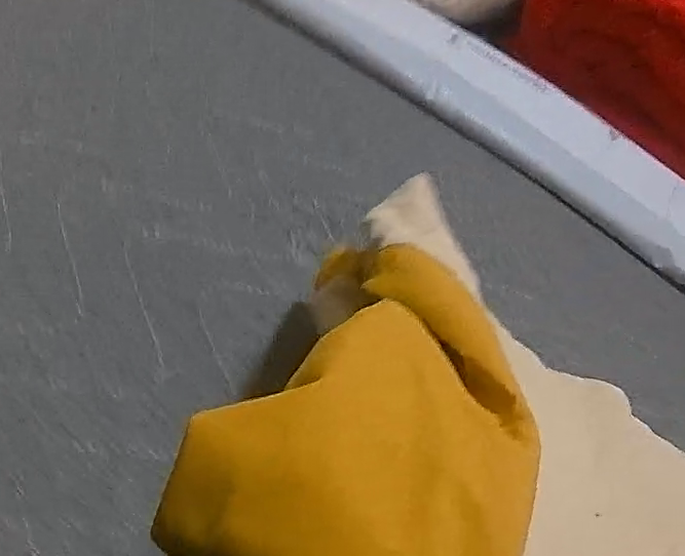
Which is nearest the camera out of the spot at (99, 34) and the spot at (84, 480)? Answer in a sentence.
Of the spot at (99, 34) and the spot at (84, 480), the lower depth value goes to the spot at (84, 480).
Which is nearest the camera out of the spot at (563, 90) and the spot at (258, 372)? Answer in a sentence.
Of the spot at (563, 90) and the spot at (258, 372), the lower depth value goes to the spot at (258, 372).
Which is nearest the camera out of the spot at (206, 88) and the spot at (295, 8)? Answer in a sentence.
Of the spot at (206, 88) and the spot at (295, 8), the lower depth value goes to the spot at (206, 88).
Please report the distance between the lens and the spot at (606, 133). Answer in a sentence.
The camera is separated from the spot at (606, 133) by 851 millimeters.
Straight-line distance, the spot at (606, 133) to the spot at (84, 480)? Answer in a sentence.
The distance separating the spot at (606, 133) and the spot at (84, 480) is roughly 733 millimeters.
